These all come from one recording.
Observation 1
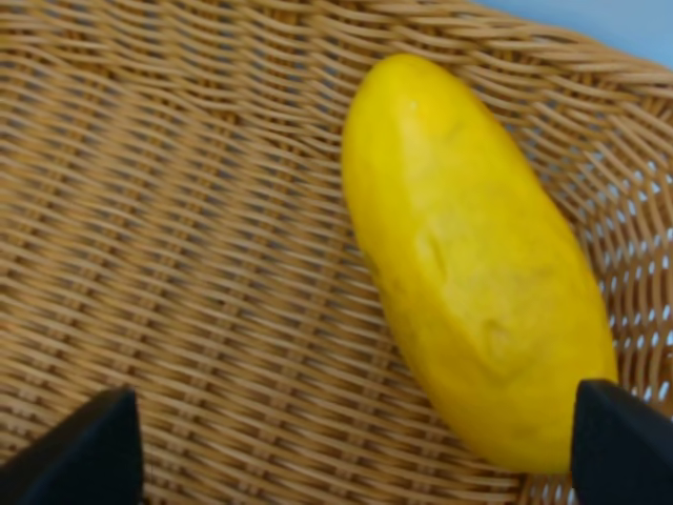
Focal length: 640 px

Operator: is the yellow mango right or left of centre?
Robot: Right.
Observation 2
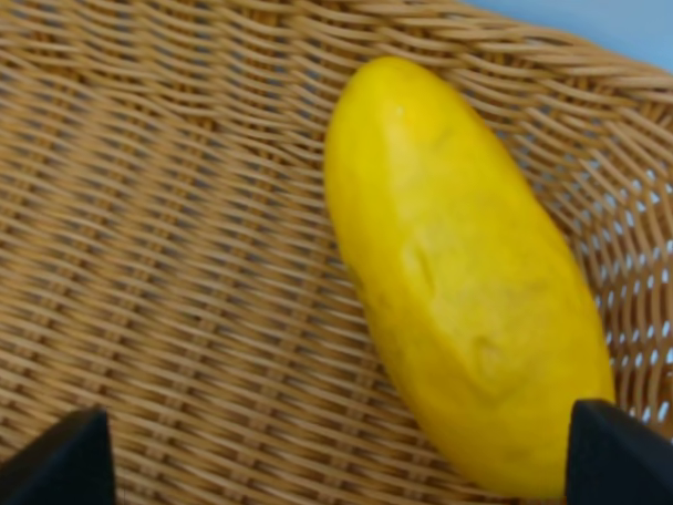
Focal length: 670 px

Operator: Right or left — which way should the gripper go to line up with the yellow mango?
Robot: Right.
